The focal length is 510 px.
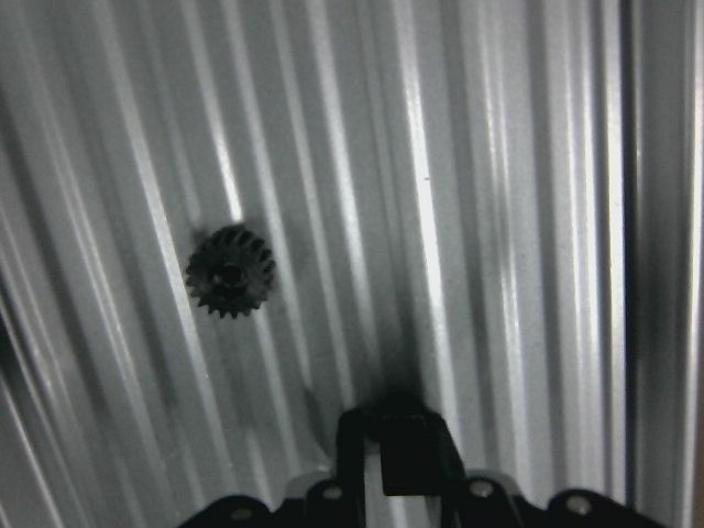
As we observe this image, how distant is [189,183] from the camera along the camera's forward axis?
0.131 meters

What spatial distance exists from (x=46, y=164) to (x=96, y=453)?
8.5 cm

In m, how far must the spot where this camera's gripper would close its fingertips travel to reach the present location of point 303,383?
0.038

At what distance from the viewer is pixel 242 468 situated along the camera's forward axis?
0.507 ft

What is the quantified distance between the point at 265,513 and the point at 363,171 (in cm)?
8.2

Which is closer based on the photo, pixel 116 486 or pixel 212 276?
pixel 212 276

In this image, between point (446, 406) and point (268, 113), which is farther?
point (446, 406)

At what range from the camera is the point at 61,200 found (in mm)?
131

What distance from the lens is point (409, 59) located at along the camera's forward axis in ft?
0.406

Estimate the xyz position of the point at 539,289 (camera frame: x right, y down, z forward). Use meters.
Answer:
(0.051, 0.007, 0.141)

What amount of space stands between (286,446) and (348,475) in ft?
0.119

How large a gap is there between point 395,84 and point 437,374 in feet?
0.263

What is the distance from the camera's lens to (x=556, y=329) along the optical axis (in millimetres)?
144

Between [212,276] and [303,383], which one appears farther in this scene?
[303,383]

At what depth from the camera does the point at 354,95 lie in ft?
0.412

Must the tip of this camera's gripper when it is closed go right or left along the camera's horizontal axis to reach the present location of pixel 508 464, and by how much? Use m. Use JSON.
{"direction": "right", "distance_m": 0.035}

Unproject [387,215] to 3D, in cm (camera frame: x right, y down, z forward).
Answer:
(0.9, -1.3, 13.4)

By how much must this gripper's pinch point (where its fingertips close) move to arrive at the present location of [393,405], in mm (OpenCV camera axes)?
(0, -16, -11)

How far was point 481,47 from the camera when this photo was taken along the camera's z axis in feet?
0.404

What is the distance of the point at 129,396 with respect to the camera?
147 millimetres

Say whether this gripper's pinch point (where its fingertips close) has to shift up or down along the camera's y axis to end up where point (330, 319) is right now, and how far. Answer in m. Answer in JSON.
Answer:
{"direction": "up", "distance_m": 0.042}

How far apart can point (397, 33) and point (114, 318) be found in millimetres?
105

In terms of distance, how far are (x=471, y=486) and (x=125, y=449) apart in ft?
0.333

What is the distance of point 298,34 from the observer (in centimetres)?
12.2

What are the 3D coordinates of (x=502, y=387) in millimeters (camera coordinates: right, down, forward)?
(43, 36, 149)
